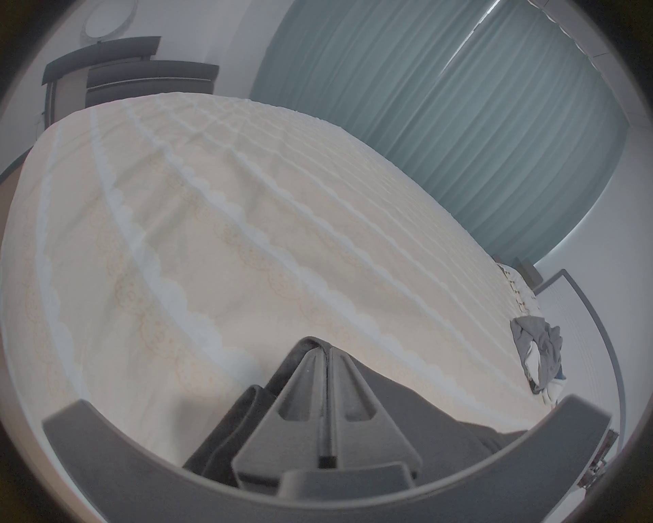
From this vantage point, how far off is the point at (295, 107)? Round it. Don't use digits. one hundred thirty-two centimetres
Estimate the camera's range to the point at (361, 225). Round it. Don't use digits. twenty-three centimetres
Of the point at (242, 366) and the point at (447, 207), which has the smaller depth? the point at (242, 366)
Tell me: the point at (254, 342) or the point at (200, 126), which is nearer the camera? the point at (254, 342)
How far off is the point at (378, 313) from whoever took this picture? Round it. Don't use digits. fifteen centimetres
